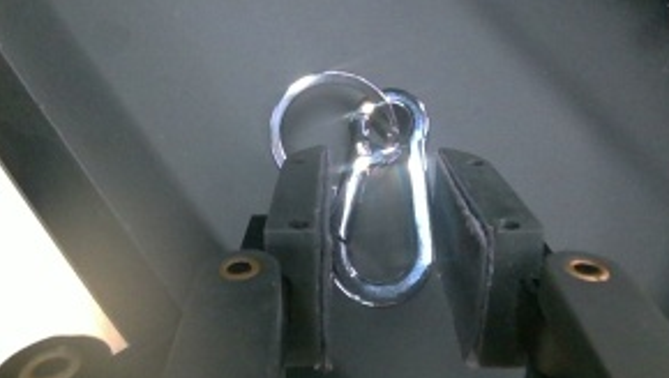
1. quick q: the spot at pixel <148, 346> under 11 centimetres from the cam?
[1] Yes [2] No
[1] Yes
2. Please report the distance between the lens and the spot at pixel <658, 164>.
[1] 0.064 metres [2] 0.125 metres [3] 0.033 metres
[2] 0.125 metres
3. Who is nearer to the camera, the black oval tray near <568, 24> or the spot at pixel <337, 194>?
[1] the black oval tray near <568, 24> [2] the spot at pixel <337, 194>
[2] the spot at pixel <337, 194>
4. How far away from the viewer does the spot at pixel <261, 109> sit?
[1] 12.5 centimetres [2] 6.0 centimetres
[1] 12.5 centimetres
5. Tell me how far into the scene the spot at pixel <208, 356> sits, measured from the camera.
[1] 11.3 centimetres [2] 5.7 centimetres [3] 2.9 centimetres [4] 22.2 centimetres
[2] 5.7 centimetres
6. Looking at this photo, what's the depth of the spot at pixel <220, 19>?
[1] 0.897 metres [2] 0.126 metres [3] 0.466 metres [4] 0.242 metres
[2] 0.126 metres
